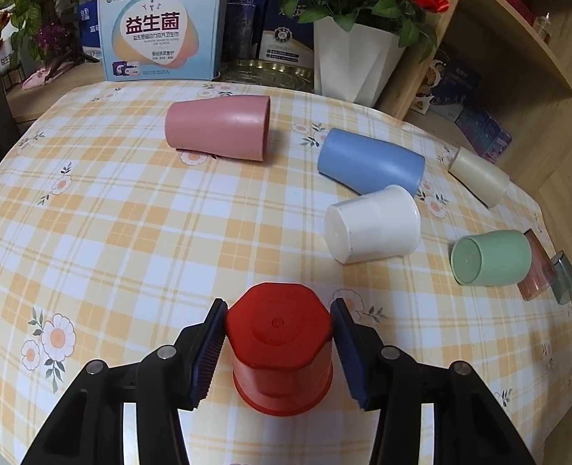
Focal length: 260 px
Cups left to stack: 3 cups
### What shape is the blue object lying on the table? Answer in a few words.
A slightly tapered cylinder

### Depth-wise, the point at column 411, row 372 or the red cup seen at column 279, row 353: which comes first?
point at column 411, row 372

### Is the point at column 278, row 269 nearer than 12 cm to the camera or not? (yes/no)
No.

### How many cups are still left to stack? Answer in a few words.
3 cups

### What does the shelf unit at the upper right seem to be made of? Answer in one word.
Wood

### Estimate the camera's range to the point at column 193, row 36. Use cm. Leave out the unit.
36

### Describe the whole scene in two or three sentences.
A black gripper is holding a red cup upside down over a table with a checked, flowered covering. Several other cups in different colours lie on their sides around the table. Behind them are boxes, a white planter with leaves and a red flower, and a wooden shelf.

